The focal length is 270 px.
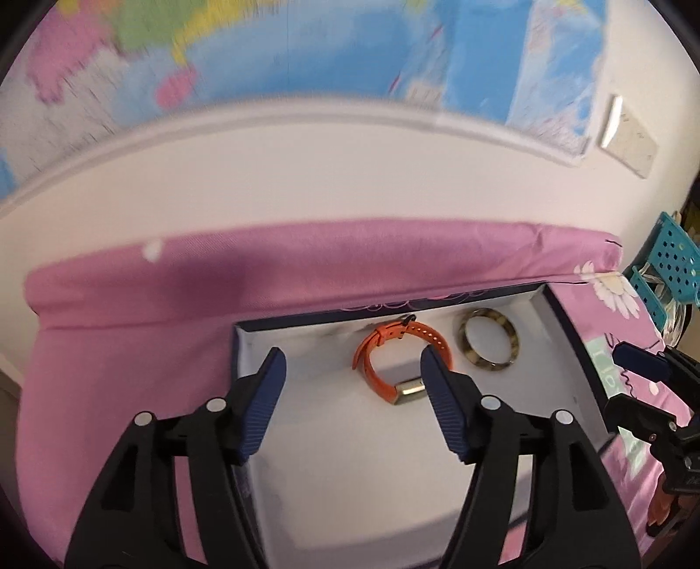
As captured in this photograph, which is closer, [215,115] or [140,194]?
[215,115]

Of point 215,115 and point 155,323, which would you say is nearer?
point 215,115

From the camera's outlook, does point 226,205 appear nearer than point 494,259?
Yes

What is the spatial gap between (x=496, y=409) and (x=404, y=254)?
0.198 meters

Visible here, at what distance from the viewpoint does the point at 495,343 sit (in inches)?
8.39

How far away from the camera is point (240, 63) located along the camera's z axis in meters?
0.124

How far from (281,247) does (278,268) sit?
0.067 feet

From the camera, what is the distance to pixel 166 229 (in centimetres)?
20.6

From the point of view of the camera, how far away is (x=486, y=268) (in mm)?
290

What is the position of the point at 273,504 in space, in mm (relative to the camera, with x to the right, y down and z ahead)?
(-49, 139, 121)

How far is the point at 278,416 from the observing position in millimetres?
161

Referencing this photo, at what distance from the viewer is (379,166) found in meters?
0.211

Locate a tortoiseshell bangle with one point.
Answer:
[488, 345]

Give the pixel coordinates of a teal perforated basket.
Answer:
(674, 262)

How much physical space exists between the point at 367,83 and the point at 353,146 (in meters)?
0.053

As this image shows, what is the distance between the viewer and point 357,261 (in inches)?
9.81

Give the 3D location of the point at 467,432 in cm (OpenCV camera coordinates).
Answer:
(3.5, 4.6, 6.7)

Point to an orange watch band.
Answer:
(385, 358)

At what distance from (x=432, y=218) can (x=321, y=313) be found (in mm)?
153

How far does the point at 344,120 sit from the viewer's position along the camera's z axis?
17.5 centimetres
